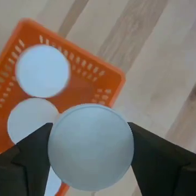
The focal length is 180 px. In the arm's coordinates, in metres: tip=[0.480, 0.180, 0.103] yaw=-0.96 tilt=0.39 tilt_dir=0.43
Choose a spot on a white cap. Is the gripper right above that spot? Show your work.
White cap: pixel (89, 147)
Where the gripper would land: (89, 129)
Offset right in the picture ≈ -0.002 m
Offset up in the picture ≈ -0.007 m
Picture right, in the arm's axes = (cos(yaw), sin(yaw)) = (cos(-0.96), sin(-0.96)) = (0.574, -0.819)
Picture up, in the arm's axes = (-sin(yaw), cos(yaw)) = (0.819, 0.574)
Move = offset right · picture right + offset up · picture up = -0.002 · (0.574, -0.819) + (-0.007) · (0.819, 0.574) = (-0.007, -0.002) m
Target = tip + move = (0.480, 0.180) + (-0.007, -0.002) = (0.473, 0.178) m
Length of the move = √((-0.007)² + (-0.002)²) = 0.007 m
Lined up (within 0.02 m)? 0.007 < 0.02, so yes
